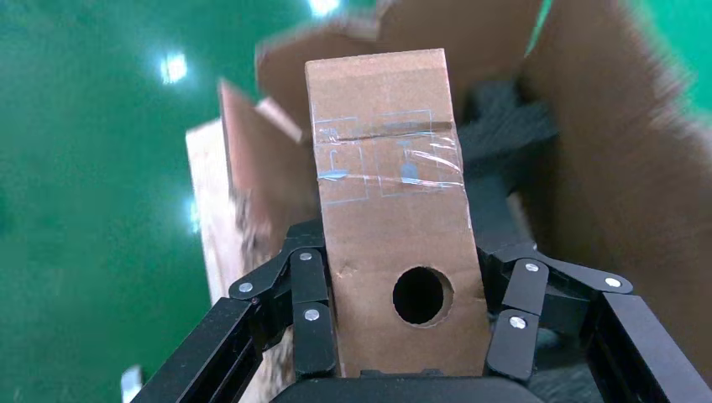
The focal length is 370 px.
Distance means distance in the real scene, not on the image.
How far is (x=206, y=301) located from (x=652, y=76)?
513mm

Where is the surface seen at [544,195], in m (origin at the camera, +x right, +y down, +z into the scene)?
(0.223, -0.013, 0.432)

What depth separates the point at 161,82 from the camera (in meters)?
0.551

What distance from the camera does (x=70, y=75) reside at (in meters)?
0.592

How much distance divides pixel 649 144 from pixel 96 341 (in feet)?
2.234

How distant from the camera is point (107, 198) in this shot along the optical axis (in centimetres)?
54.6

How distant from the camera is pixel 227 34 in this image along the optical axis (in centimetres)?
53.8

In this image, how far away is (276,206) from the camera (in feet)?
0.997

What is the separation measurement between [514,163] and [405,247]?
1.028ft

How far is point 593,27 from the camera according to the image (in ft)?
0.849

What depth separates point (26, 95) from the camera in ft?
1.991

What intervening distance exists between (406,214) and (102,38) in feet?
2.243

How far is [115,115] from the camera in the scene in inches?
22.12

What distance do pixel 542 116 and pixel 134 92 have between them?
57.0 centimetres

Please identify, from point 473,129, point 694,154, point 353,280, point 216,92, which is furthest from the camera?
point 216,92

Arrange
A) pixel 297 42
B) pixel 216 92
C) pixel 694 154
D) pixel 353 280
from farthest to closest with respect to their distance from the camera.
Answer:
pixel 216 92 > pixel 297 42 > pixel 694 154 > pixel 353 280

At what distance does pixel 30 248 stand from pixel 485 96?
0.696 metres

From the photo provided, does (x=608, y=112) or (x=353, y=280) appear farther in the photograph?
(x=608, y=112)

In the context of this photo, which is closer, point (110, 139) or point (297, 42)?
point (297, 42)

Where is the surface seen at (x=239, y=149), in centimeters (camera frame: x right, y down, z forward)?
(-8.7, -4.3, 27.3)

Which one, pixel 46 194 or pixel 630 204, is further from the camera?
pixel 46 194

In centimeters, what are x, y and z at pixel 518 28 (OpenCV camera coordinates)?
(14.3, -15.8, 32.2)

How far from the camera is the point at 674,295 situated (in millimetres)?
270
